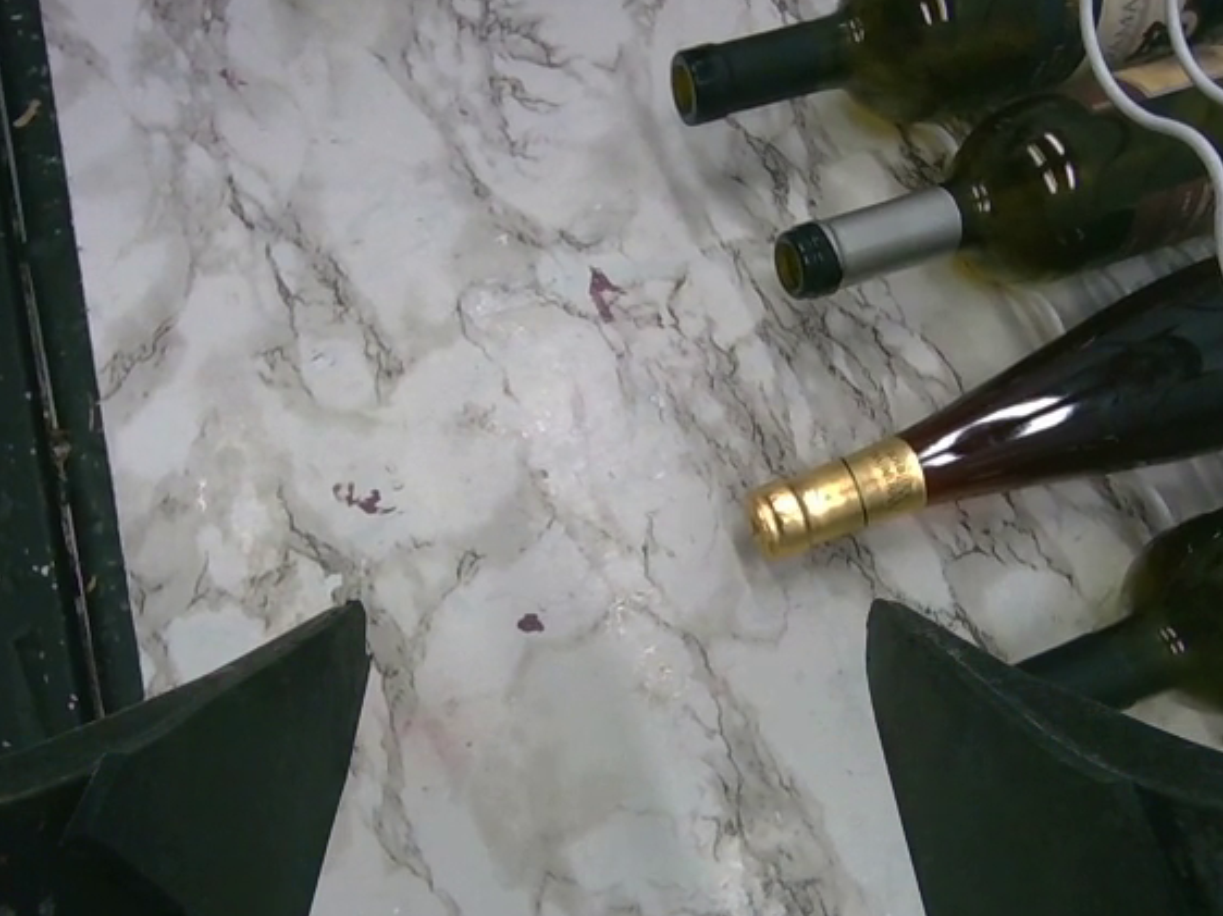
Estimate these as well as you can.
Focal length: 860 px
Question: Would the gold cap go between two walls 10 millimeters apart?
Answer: No.

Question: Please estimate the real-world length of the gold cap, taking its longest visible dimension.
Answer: close to 65 millimeters

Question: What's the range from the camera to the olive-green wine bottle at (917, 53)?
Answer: About 351 millimeters from the camera.

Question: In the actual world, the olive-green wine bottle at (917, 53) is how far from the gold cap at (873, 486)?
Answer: About 188 millimeters, straight-line.

